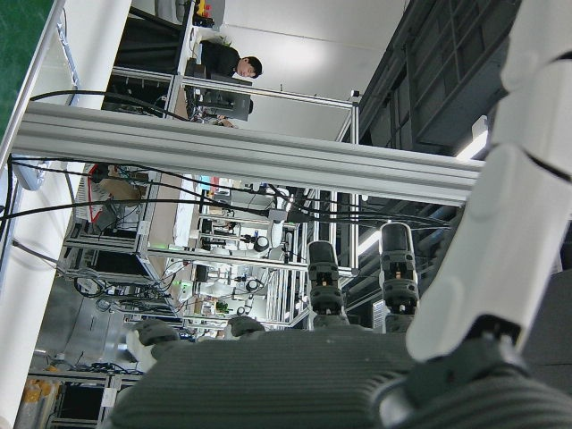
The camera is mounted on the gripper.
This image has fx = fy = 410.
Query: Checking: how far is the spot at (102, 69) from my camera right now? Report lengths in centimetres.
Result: 125.3 centimetres
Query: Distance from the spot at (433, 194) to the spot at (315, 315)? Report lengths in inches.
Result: 15.3 inches
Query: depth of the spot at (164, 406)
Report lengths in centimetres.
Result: 8.8 centimetres
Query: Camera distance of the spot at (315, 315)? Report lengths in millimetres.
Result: 233 millimetres
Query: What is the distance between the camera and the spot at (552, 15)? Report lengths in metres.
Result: 0.096 metres
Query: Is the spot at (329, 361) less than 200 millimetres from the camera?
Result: Yes
